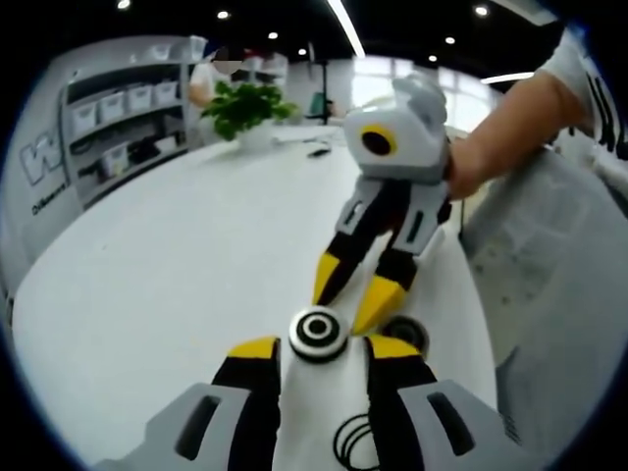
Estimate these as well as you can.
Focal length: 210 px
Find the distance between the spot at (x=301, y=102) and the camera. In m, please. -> 3.888m
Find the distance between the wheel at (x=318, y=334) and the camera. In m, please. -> 0.134m
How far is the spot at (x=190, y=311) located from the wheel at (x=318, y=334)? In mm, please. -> 124mm
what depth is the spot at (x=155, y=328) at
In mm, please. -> 140mm
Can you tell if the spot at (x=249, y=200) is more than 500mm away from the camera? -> no
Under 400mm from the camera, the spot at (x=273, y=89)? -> no
